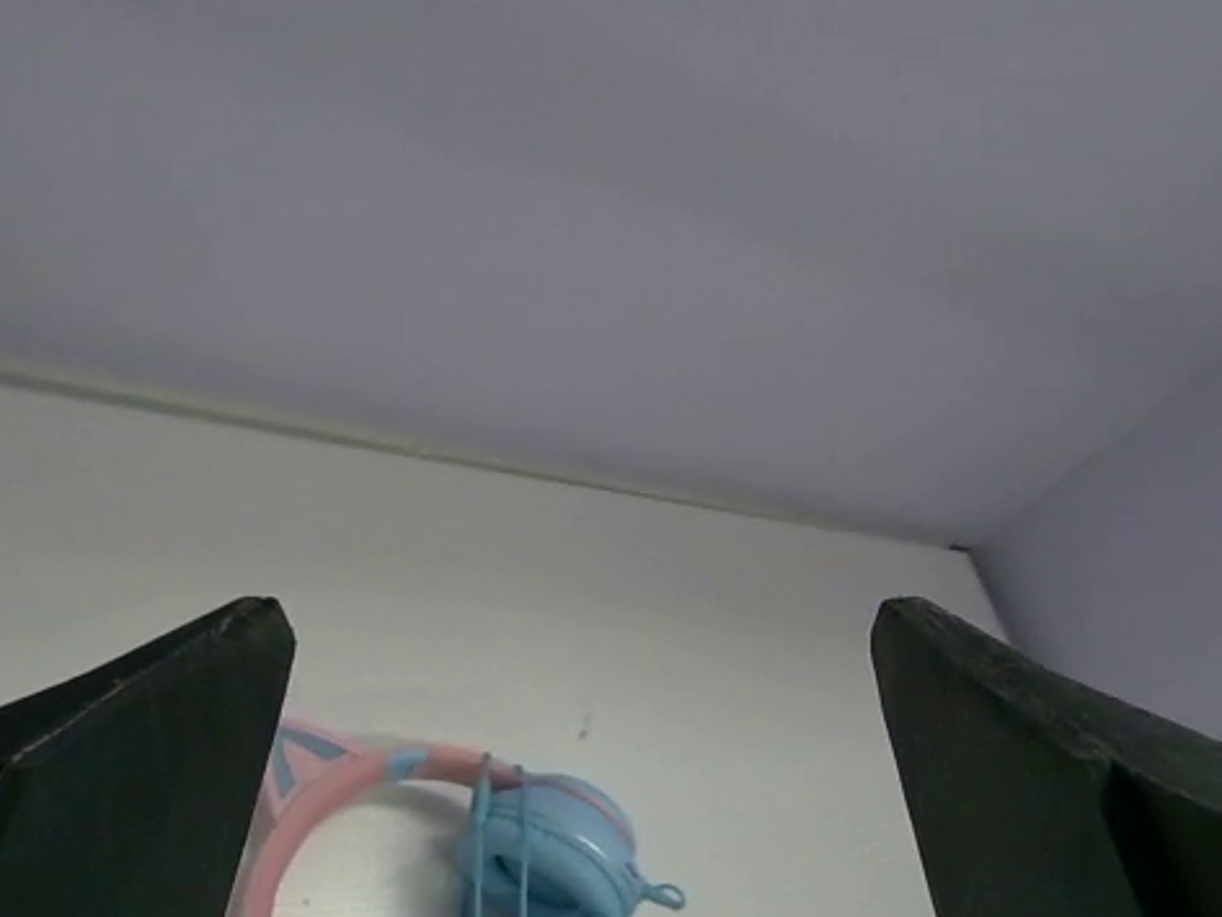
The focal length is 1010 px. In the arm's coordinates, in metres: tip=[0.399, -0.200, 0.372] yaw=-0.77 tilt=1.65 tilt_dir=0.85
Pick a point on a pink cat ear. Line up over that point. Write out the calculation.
Pink cat ear: pixel (303, 750)
Going straight down, the gripper lands: below the image
Offset right in the image ≈ 0.026 m
Offset up in the image ≈ 0.159 m
Image right, in the arm's axes = (cos(yaw), sin(yaw)) = (cos(-0.77), sin(-0.77)) = (0.718, -0.696)
Image up, in the arm's axes = (-sin(yaw), cos(yaw)) = (0.696, 0.718)
Move = offset right · image right + offset up · image up = 0.026 · (0.718, -0.696) + 0.159 · (0.696, 0.718) = (0.129, 0.096) m
Target = tip + move = (0.399, -0.200) + (0.129, 0.096) = (0.528, -0.104) m
Distance to move = √(0.129² + 0.096²) = 0.161 m
Already lined up (within 0.02 m)? 0.161 ≥ 0.02, so no
